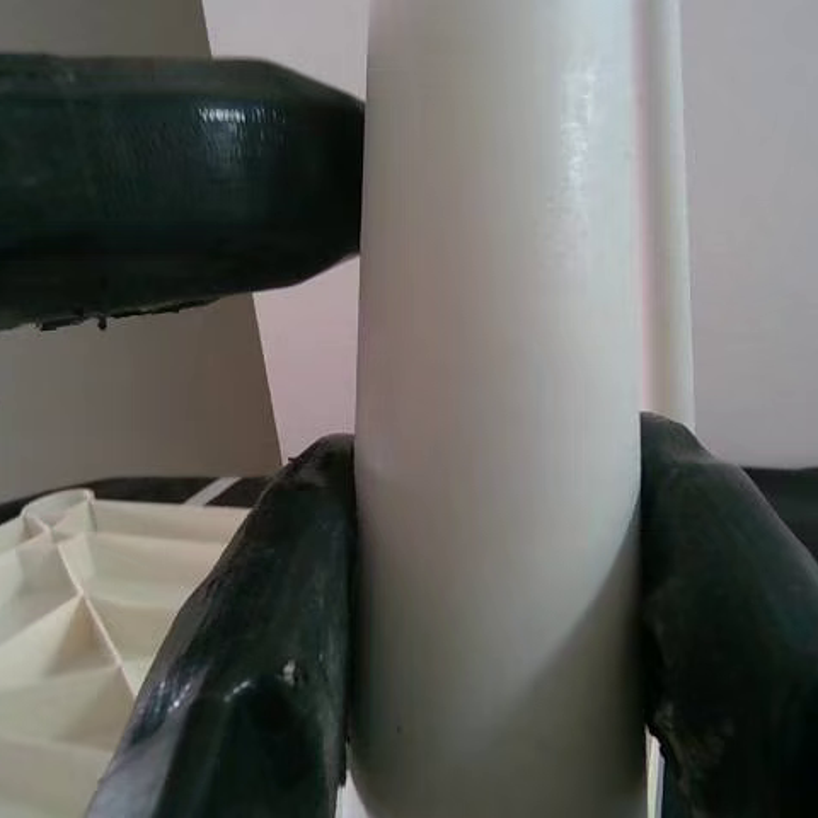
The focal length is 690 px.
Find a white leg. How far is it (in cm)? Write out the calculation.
Pixel: (498, 708)
Edges: (358, 409), (638, 409)
Apparent size = 638 - 358 = 280 px
True size ~ 2.9 cm
Distance = focal length * true size / apparent size = 690 * 2.9 / 280 = 7.1 cm
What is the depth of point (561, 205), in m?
0.066
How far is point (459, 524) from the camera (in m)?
0.066
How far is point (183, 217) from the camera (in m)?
0.068
